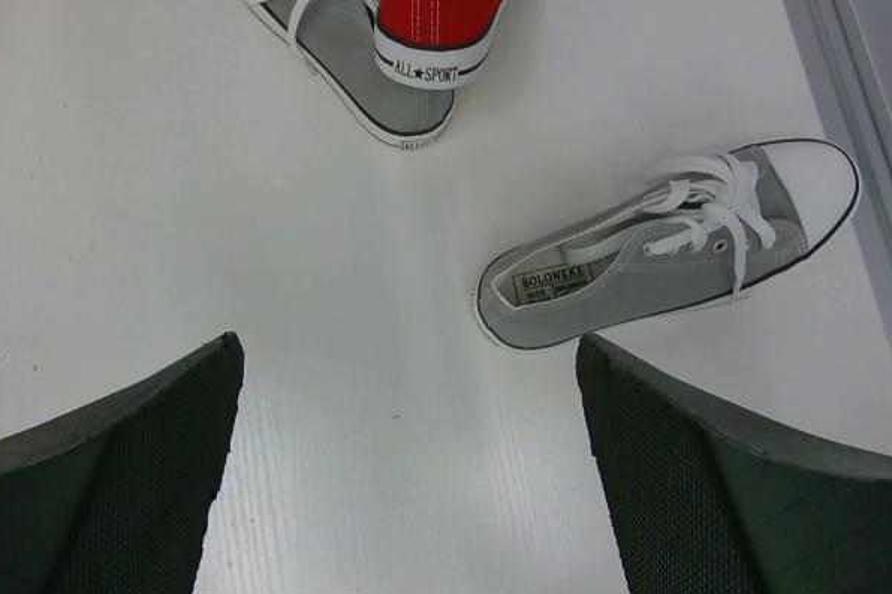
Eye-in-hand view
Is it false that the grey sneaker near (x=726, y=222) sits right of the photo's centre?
no

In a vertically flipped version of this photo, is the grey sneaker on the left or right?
right

